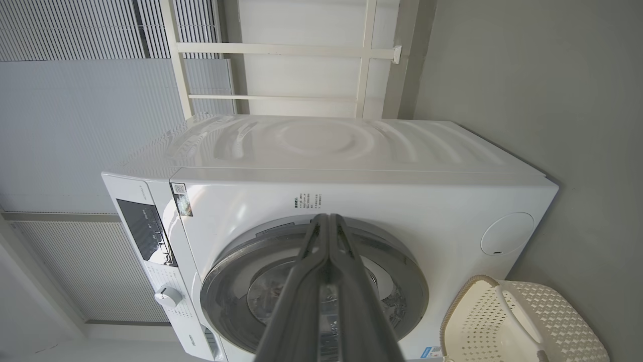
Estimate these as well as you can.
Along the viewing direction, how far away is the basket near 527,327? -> around 33.0 cm
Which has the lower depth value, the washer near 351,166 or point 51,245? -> the washer near 351,166
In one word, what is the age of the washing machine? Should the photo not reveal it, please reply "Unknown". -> Unknown
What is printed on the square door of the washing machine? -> The door of the washing machine is round, not square.
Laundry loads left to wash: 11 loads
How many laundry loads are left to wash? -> 11 loads
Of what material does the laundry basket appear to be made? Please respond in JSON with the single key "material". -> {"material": "plastic"}
